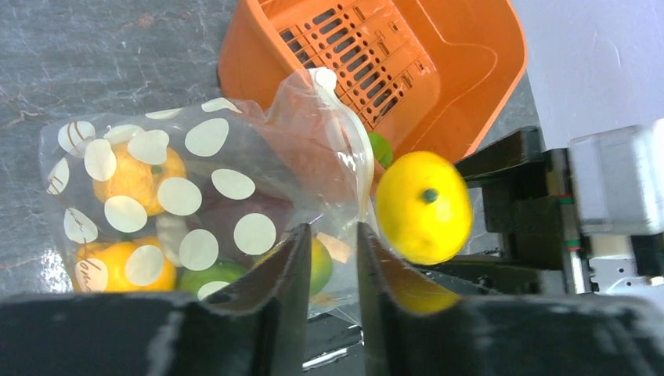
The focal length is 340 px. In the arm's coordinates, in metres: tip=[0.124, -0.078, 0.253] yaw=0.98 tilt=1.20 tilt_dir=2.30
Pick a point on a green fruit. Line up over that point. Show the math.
Green fruit: at (201, 282)
Where the gripper would land: (211, 256)
Offset right in the picture ~ -0.029 m
Offset up in the picture ~ -0.023 m
Picture right, in the arm's axes = (cos(yaw), sin(yaw)) = (cos(0.98), sin(0.98)) = (0.557, 0.830)
Picture up, in the arm's axes = (-sin(yaw), cos(yaw)) = (-0.830, 0.557)
Move = offset right * picture right + offset up * picture up = -0.029 * (0.557, 0.830) + (-0.023) * (-0.830, 0.557) = (0.003, -0.037) m
Target = tip + move = (0.124, -0.078) + (0.003, -0.037) = (0.127, -0.115) m
Length of the move = sqrt(0.003**2 + (-0.037)**2) = 0.037 m
Lined up already (within 0.02 m)? 0.037 >= 0.02, so no
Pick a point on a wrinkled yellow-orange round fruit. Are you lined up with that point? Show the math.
Wrinkled yellow-orange round fruit: at (135, 182)
Where the gripper would land: (211, 256)
Offset right in the picture ~ -0.076 m
Offset up in the picture ~ 0.042 m
Picture right, in the arm's axes = (cos(yaw), sin(yaw)) = (cos(0.98), sin(0.98)) = (0.557, 0.830)
Picture up, in the arm's axes = (-sin(yaw), cos(yaw)) = (-0.830, 0.557)
Move = offset right * picture right + offset up * picture up = -0.076 * (0.557, 0.830) + 0.042 * (-0.830, 0.557) = (-0.077, -0.040) m
Target = tip + move = (0.124, -0.078) + (-0.077, -0.040) = (0.047, -0.118) m
Length of the move = sqrt((-0.077)**2 + (-0.040)**2) = 0.087 m
Lined up (within 0.02 m)? 0.087 >= 0.02, so no
